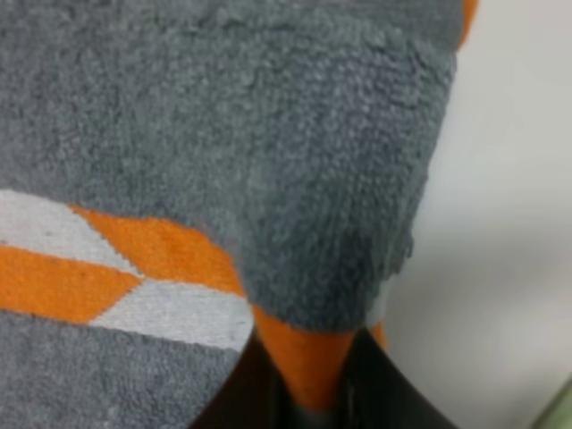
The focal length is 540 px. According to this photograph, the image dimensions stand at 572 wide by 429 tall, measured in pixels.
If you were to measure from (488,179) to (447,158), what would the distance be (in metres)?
0.018

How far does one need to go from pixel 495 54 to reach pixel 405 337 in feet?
0.336

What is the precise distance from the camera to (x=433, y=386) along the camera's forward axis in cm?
21.1

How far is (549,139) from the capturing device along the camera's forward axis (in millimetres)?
188

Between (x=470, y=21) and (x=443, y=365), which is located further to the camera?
(x=443, y=365)

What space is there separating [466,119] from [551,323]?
0.091m

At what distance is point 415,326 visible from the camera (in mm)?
201

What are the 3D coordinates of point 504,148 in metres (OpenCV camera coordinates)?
(0.073, -0.023, 0.186)

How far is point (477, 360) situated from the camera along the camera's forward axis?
0.211 m

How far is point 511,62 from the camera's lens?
0.177 meters

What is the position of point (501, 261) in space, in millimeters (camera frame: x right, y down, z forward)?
(78, 17, 200)

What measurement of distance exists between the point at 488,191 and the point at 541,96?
35mm

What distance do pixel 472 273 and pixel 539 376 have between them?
0.059 metres

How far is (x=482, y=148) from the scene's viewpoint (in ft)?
0.606

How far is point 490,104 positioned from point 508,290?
7.1cm

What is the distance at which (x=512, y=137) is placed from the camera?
0.185 m

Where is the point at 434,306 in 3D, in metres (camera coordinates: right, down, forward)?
(0.053, 0.033, 0.200)

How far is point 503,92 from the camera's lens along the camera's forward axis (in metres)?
0.180

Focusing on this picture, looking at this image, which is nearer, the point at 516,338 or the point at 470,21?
the point at 470,21

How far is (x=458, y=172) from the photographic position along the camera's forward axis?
0.608ft
